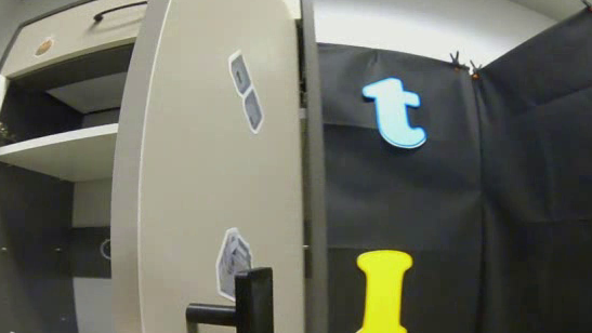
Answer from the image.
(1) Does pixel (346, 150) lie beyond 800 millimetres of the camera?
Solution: yes
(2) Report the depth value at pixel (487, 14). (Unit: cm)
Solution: around 133.6 centimetres
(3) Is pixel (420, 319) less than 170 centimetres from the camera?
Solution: yes
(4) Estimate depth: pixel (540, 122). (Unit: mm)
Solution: around 803 millimetres
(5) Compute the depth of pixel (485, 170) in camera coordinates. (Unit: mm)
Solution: around 1022 millimetres
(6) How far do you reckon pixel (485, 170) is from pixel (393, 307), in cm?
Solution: around 58.9 centimetres
